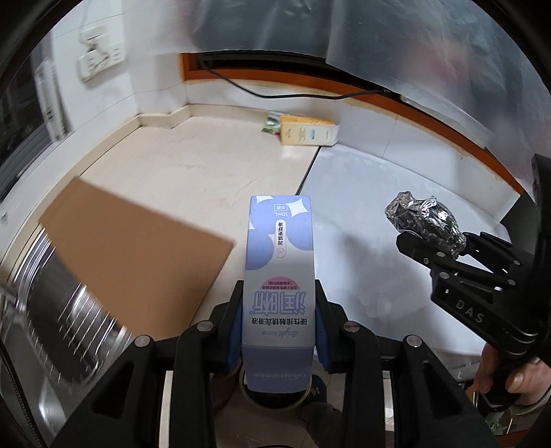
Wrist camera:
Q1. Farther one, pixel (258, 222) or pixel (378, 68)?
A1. pixel (378, 68)

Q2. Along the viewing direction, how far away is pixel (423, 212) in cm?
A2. 13.2

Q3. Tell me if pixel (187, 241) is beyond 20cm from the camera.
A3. Yep

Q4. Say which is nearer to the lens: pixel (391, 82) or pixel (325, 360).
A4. pixel (325, 360)

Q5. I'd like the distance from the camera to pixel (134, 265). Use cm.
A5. 23.2

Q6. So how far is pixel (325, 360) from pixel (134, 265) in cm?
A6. 26.2

